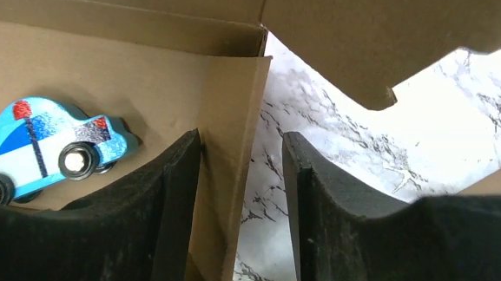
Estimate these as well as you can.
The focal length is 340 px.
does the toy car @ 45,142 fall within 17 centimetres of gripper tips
Yes.

